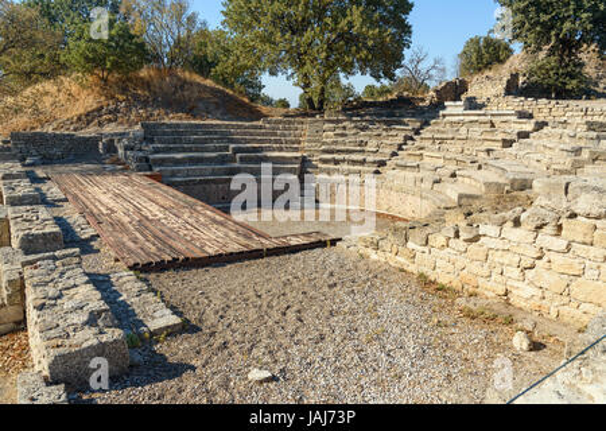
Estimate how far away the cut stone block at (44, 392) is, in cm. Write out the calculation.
Opposite edges: (16, 387), (65, 387)
Physical span ~ 33.2 cm
Span in the image = 65 - 16 = 49 px
Focal length ~ 410 px
Distance = focal length * physical span / span in the image = 410 * 33.2 / 49 = 277.8 cm
